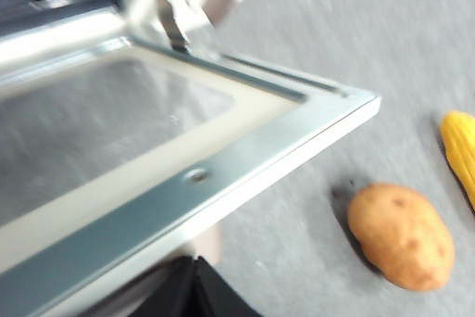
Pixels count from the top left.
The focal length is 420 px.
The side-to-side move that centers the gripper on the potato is 15.4 centimetres right.
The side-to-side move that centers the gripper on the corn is 26.5 centimetres right.
